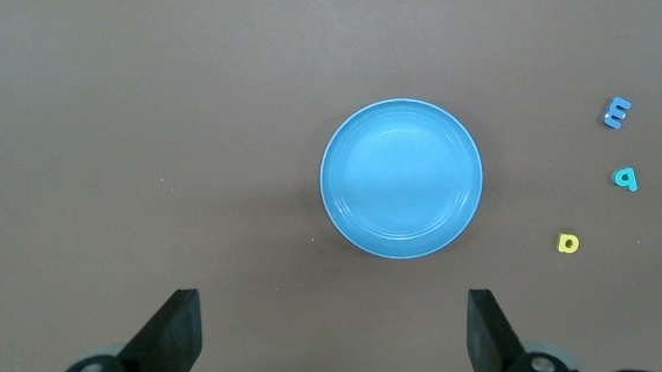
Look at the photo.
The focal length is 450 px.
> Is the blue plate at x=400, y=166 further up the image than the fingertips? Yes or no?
Yes
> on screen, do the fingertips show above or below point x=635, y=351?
Above
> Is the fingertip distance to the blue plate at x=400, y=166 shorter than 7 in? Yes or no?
No
